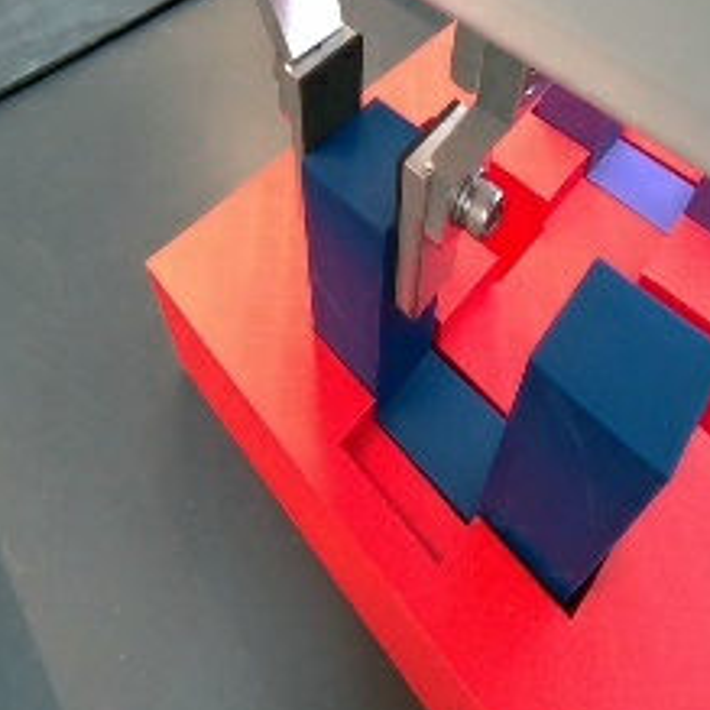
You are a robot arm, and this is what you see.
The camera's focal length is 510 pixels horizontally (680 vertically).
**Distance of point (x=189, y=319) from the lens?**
roughly 18.0 cm

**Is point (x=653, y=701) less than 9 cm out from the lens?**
no

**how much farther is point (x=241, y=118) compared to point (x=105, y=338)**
roughly 7.4 cm

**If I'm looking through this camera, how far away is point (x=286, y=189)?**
roughly 20.9 cm

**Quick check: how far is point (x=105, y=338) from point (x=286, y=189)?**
roughly 10.8 cm

